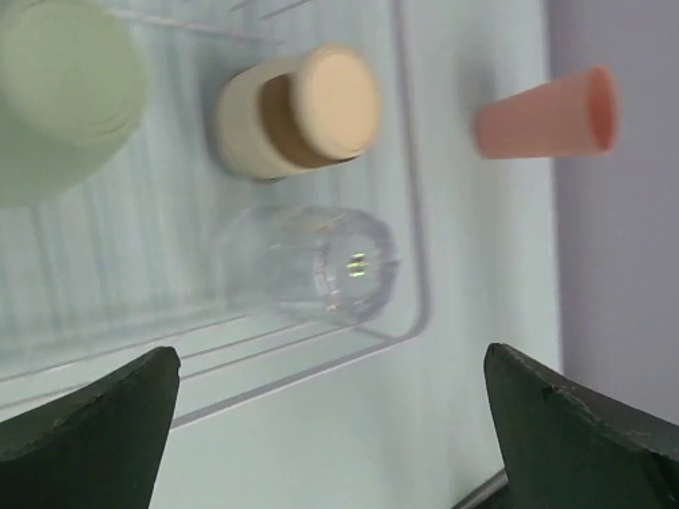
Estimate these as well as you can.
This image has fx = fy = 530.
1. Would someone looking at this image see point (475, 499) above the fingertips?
no
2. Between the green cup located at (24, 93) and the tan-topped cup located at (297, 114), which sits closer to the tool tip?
green cup
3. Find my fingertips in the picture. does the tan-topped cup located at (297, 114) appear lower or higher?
higher
